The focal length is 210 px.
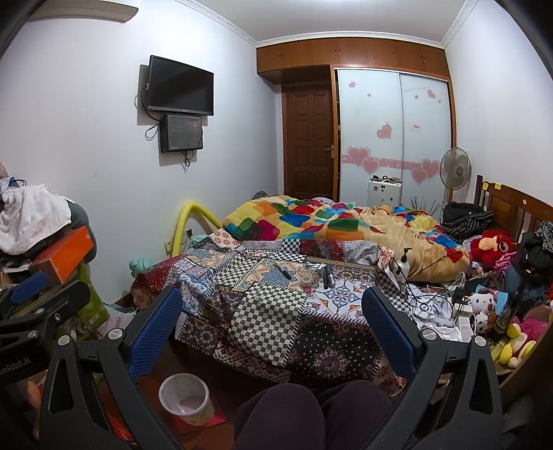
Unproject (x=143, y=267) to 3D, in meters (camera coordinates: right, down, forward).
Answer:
(-0.750, 0.230, 1.094)

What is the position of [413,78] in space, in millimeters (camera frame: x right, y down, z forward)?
(1703, -1784, 1620)

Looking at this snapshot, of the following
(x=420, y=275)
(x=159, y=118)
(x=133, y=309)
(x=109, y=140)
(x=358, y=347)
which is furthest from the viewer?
(x=159, y=118)

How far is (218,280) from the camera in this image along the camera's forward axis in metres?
0.751

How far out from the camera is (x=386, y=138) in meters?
2.051

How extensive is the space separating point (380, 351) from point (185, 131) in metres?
1.735

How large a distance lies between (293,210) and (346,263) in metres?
0.654

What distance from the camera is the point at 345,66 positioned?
1.886 meters

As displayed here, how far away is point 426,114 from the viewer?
1.728 metres

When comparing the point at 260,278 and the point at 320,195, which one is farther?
the point at 320,195

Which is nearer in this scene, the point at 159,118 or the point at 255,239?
the point at 255,239

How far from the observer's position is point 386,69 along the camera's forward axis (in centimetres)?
170.7

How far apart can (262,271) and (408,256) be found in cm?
59.4

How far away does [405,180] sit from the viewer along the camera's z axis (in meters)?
2.104

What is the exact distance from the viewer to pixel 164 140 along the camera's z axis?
4.276ft

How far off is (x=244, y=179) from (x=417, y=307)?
223.3 centimetres

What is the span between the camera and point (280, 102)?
295.8cm

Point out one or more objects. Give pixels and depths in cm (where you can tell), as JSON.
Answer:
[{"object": "patchwork cover", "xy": [269, 312], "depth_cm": 60.8}, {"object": "white pump bottle", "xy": [403, 265], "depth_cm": 71.8}, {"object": "dark pen-like stick", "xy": [284, 273], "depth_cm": 76.2}, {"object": "bed amid tangled cables", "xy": [334, 308]}, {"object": "bright multicoloured quilt", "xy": [311, 218], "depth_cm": 122.7}]
